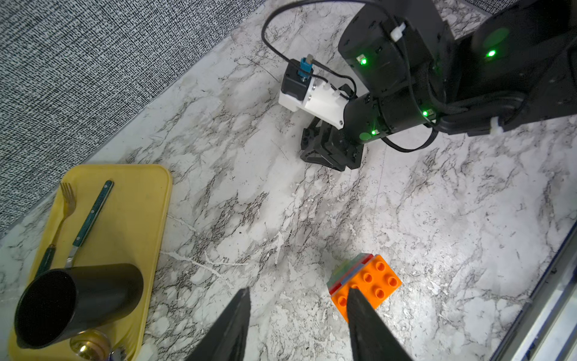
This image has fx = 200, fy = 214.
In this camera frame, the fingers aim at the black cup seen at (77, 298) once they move down.
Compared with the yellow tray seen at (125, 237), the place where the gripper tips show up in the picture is lower.
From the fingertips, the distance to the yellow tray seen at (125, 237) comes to 374 millimetres.
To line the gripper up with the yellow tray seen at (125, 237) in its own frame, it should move 284 millimetres left and 138 millimetres down.
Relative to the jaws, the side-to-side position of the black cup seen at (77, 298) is 259 millimetres left.
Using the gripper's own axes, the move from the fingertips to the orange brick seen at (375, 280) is 77 millimetres right, 76 millimetres down and 71 millimetres forward.
